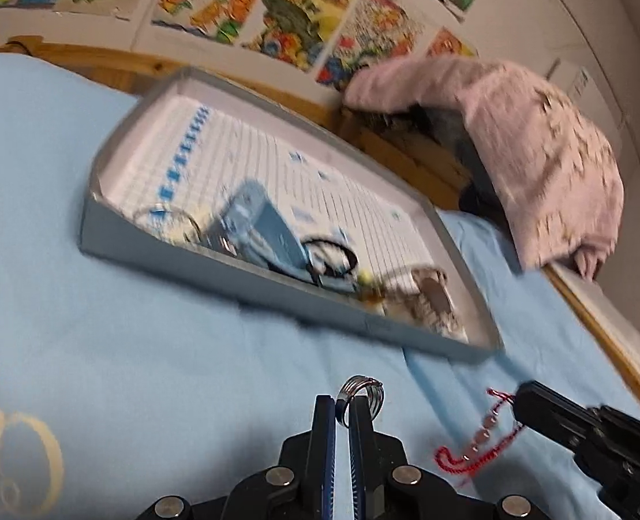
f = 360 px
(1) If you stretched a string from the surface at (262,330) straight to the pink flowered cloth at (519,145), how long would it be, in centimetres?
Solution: Looks like 56.0 cm.
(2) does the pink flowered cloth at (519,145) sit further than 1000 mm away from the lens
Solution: No
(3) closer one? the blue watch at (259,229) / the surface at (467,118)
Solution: Looks like the blue watch at (259,229).
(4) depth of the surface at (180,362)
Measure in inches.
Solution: It's about 6.0 in away.
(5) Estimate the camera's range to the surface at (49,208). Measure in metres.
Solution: It's 0.149 m away.
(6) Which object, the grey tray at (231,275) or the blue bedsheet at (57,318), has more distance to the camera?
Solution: The grey tray sits farther back.
